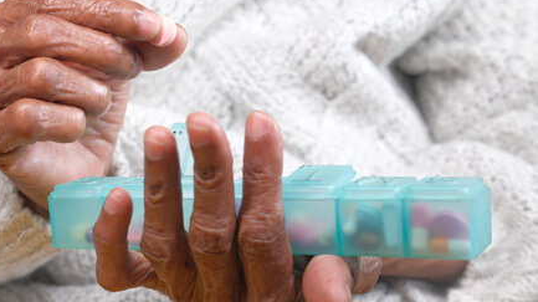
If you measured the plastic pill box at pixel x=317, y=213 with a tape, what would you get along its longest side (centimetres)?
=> Looks like 18.3 centimetres.
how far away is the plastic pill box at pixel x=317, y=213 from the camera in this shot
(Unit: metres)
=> It's roughly 0.437 metres from the lens.
